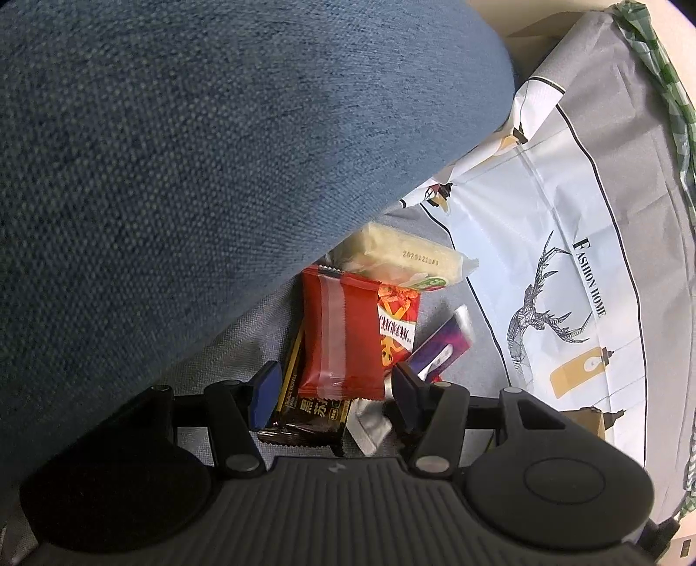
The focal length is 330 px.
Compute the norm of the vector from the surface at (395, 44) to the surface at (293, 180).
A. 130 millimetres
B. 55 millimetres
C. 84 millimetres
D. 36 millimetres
B
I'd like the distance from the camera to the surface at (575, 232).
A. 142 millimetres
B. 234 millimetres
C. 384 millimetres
C
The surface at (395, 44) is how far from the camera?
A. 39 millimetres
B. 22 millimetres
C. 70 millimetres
C
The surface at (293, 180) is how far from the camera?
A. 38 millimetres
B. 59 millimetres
B
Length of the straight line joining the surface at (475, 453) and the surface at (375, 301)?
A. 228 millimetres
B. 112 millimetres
A
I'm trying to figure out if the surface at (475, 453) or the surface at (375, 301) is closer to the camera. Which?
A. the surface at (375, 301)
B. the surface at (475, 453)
A
